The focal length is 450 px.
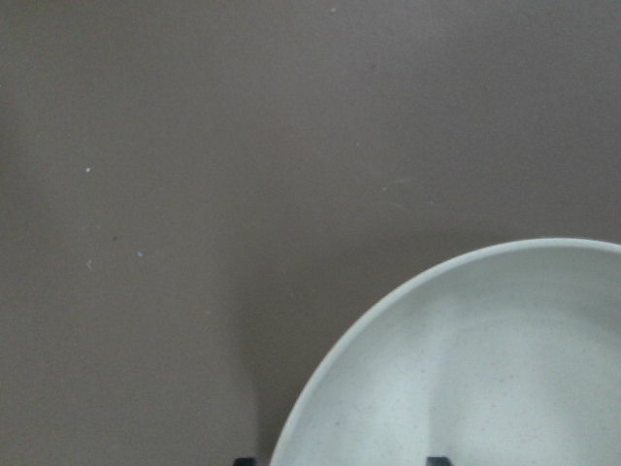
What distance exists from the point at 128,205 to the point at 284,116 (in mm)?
66

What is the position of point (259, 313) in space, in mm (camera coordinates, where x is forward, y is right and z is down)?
(165, -19, 28)

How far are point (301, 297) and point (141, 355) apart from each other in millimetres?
61

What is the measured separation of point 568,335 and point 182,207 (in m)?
0.151

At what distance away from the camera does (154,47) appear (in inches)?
6.67

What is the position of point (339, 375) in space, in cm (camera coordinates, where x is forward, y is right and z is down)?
(15.6, 1.0, 4.8)

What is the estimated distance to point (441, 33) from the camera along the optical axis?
179mm

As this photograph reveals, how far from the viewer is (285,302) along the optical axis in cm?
16.6

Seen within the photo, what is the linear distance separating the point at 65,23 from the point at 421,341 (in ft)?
0.578

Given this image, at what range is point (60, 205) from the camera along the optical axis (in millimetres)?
163

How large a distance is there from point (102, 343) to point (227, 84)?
105mm

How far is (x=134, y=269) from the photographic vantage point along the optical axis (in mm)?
163

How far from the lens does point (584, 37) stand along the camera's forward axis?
183mm

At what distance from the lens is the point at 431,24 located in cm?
17.9

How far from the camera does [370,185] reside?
0.172 meters

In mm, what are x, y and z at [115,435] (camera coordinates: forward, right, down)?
(158, -69, 70)

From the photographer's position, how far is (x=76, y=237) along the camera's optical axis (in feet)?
0.532
